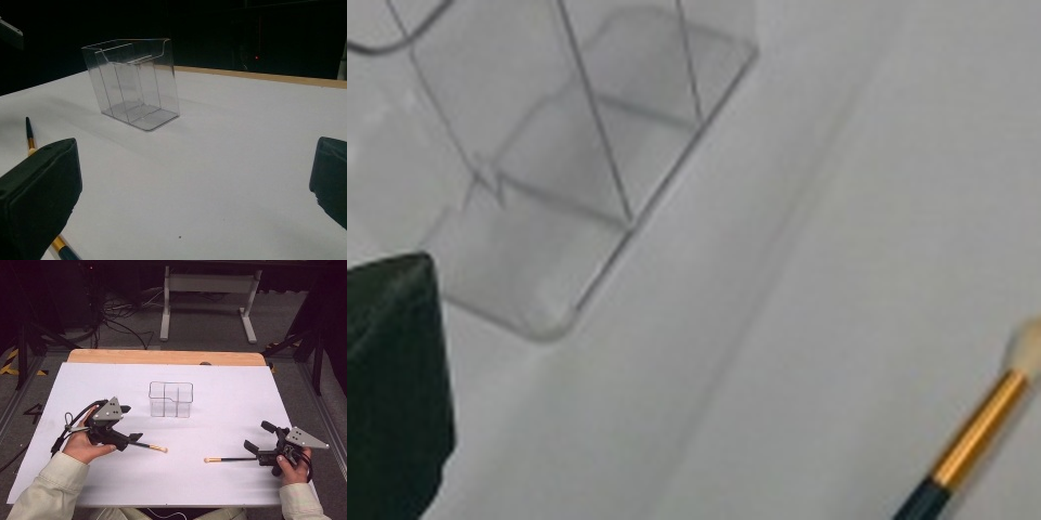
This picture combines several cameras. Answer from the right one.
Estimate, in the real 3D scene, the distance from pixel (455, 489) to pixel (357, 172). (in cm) 8.2
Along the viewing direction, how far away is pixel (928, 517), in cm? 18.8
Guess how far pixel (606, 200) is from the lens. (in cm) 23.6
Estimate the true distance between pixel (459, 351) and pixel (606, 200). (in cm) 6.0
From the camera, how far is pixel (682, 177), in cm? 26.8
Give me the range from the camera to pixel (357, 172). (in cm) 21.3
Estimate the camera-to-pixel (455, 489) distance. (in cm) 21.8
